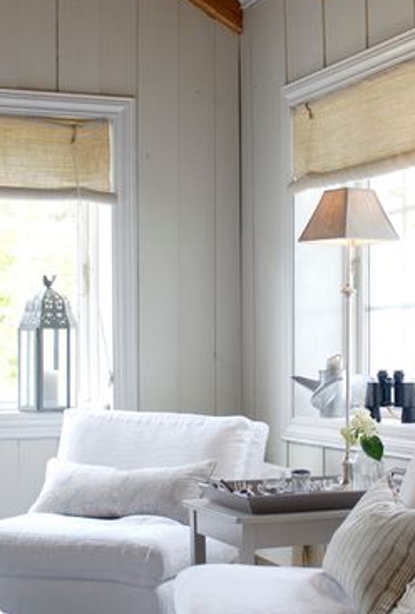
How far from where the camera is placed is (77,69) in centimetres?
541

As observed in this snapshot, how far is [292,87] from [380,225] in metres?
1.18

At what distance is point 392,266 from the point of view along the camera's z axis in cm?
478

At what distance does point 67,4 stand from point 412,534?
3.19 m

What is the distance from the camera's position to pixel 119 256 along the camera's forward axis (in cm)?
548

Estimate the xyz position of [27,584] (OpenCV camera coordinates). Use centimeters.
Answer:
(-59, 92, 425)

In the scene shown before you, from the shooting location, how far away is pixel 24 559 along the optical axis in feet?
13.8

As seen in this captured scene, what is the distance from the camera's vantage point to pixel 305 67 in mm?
5064

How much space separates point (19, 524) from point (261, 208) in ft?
5.99

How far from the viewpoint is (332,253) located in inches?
204

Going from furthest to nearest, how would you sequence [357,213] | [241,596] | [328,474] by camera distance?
[328,474] > [357,213] > [241,596]

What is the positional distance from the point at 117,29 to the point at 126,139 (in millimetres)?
471

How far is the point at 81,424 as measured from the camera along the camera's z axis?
498 cm

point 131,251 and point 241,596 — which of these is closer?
point 241,596

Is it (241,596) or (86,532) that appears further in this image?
(86,532)

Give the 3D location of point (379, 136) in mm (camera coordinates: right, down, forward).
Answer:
(609, -607, 4501)

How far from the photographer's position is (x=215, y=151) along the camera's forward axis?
18.5 ft

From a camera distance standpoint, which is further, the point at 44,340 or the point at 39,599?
the point at 44,340

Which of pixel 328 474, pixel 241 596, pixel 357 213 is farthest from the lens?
pixel 328 474

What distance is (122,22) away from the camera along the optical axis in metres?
5.47

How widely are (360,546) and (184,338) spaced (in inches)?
101

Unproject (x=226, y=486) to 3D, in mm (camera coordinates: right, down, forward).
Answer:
(60, 555, 3957)

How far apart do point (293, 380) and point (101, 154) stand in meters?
1.28
